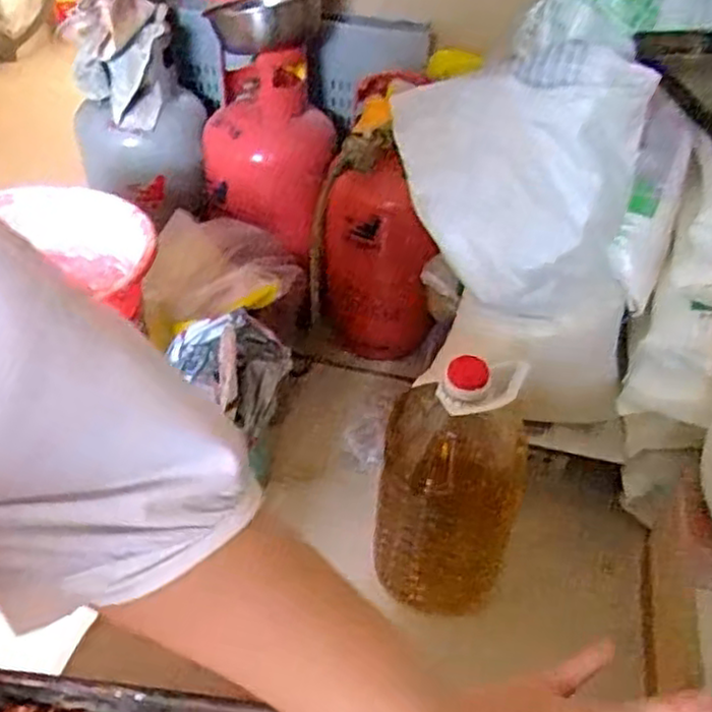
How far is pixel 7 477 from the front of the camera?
25.5 centimetres

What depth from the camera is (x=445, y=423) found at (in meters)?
1.25

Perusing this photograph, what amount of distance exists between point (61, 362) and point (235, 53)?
5.056 feet

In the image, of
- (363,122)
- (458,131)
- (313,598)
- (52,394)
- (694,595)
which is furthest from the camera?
(363,122)

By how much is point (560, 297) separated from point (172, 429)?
1128mm

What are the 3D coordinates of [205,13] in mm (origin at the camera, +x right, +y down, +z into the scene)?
(-325, -740, 1590)

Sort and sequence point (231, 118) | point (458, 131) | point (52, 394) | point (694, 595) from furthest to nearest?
point (231, 118)
point (458, 131)
point (694, 595)
point (52, 394)

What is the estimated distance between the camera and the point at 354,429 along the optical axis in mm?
1594

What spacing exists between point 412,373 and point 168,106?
880mm

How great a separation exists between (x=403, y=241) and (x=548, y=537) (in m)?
0.71

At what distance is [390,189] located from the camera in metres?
1.53

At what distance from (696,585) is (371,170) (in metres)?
0.98

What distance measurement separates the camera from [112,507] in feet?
0.88

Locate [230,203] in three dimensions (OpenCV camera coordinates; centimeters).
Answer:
(-29.6, -35.9, 173.3)

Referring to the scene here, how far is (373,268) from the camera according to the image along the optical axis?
5.447 ft

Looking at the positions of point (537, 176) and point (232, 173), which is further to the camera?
point (232, 173)

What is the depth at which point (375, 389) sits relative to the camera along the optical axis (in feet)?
6.12

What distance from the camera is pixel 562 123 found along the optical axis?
1.16 m

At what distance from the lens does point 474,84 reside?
1.26 meters

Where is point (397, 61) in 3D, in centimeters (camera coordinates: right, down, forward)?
(9.5, -68.1, 170.0)

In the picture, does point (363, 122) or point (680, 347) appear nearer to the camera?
point (680, 347)

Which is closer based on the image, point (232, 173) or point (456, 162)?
point (456, 162)

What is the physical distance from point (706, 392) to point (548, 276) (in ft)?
1.15
